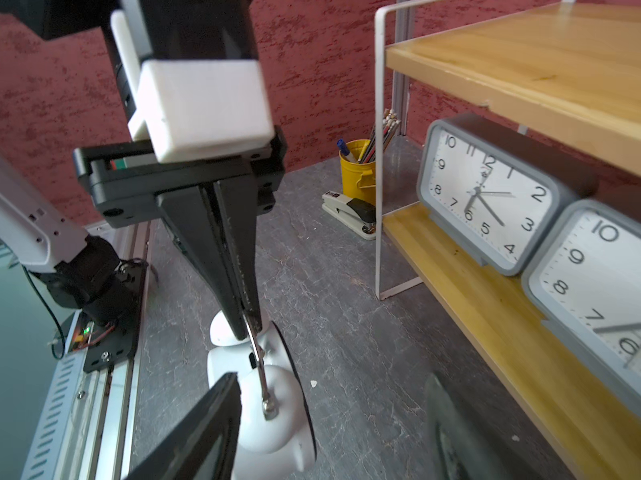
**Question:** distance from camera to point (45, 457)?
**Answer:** 14.1 inches.

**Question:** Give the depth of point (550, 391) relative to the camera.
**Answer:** 7.5 inches.

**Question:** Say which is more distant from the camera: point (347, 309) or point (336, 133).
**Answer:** Point (336, 133).

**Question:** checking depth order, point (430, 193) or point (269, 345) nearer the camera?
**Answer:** Point (269, 345).

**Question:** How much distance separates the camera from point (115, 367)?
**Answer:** 16.9 inches.

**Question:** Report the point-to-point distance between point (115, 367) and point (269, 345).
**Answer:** 16.1 inches.

